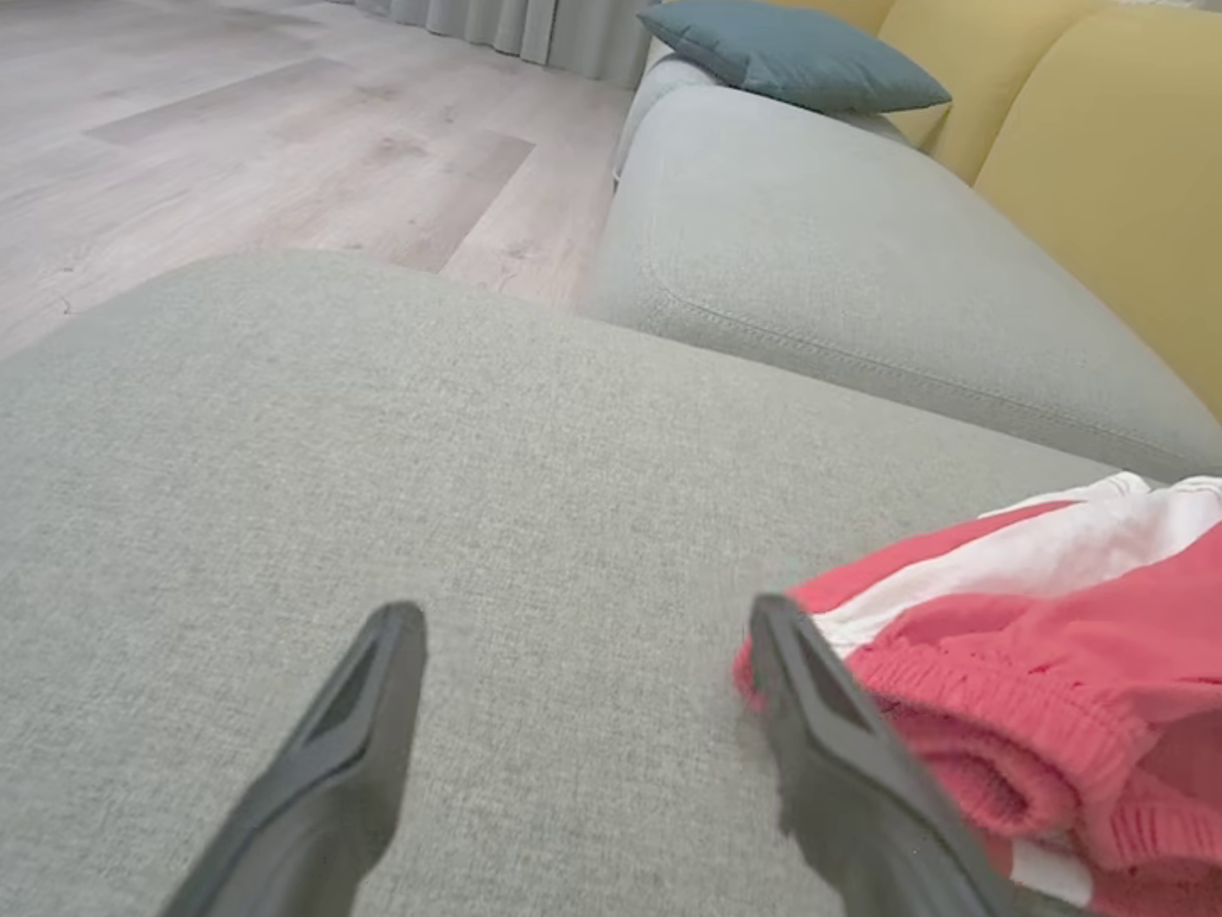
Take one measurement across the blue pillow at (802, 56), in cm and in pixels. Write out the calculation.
Actual size ≈ 65.1 cm
Edges: (644, 11), (949, 99)
Size in pixels = sqrt((949 - 644)^2 + (99 - 11)^2) = 317 px
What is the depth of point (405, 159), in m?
1.85
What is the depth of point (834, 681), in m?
0.09
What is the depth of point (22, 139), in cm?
141.5
